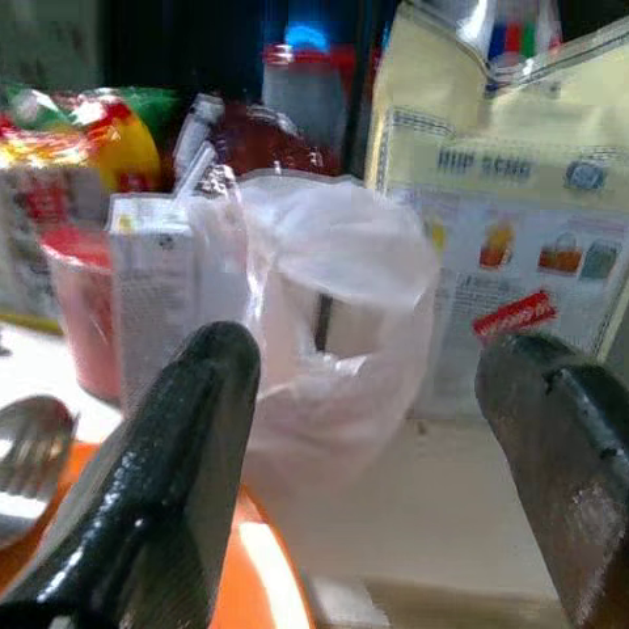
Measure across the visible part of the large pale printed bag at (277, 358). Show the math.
Physical size ~ 12.7 cm
Edge pixels: (271, 175), (283, 495)
Size in the image = sqrt((283 - 271)**2 + (495 - 175)**2) = 320 px
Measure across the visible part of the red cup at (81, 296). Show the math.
Physical size ~ 9.9 cm
Edge pixels: (73, 227), (93, 394)
Size in the image = sqrt((93 - 73)**2 + (394 - 227)**2) = 168 px
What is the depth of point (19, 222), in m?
0.352
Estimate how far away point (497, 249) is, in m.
0.266
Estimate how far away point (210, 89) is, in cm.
45.9
